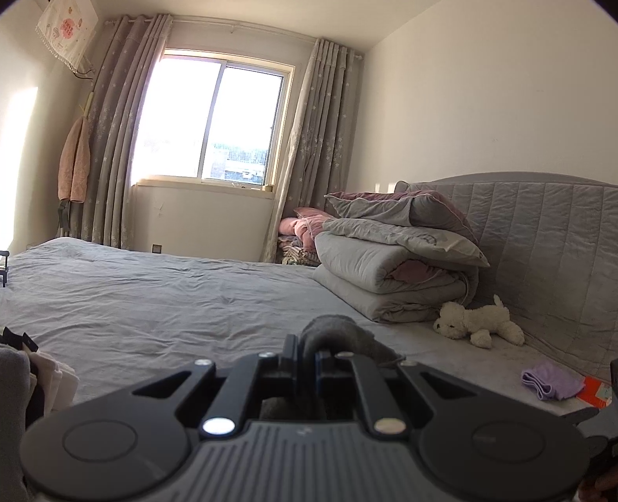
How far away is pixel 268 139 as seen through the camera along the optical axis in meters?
2.74

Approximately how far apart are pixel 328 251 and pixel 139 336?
0.88 metres

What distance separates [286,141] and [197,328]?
231.6 centimetres

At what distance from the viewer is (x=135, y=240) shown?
7.609 ft

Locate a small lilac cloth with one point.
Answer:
(550, 383)

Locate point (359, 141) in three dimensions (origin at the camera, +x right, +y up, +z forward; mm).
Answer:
(482, 1051, 2653)

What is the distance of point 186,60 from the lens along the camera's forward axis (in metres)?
2.25

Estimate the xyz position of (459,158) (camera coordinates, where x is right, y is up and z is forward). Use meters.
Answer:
(0.852, 0.534, 1.445)

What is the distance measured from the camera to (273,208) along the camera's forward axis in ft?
8.67

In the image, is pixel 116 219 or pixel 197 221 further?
pixel 197 221

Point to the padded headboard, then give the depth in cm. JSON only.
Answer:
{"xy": [550, 246], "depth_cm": 81.1}

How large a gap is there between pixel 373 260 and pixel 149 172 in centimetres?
229.6

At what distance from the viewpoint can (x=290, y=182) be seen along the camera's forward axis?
2.57 meters

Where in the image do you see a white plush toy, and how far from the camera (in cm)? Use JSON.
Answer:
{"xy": [477, 321], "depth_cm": 79.9}

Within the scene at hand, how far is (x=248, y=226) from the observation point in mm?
2629

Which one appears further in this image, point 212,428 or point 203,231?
point 203,231

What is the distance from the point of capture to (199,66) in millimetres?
2320

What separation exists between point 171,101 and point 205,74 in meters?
0.43

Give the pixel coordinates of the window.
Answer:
(213, 126)

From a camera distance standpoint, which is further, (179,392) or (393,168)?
(393,168)

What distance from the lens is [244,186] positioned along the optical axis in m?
2.65
